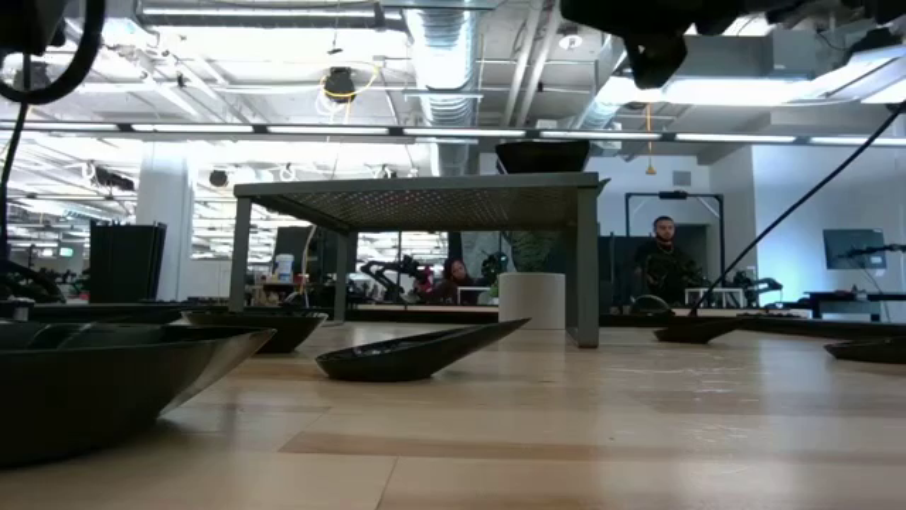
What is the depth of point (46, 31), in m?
0.189
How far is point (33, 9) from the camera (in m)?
0.179
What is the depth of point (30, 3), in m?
0.177
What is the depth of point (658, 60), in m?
0.354
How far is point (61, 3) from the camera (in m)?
0.198
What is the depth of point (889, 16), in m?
0.289
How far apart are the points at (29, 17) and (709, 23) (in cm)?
35.4
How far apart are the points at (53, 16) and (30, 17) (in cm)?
1.0
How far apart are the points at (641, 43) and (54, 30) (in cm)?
31.6
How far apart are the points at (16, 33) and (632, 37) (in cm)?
31.6
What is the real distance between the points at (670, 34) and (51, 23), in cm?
32.1
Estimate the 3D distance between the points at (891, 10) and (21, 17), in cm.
45.8
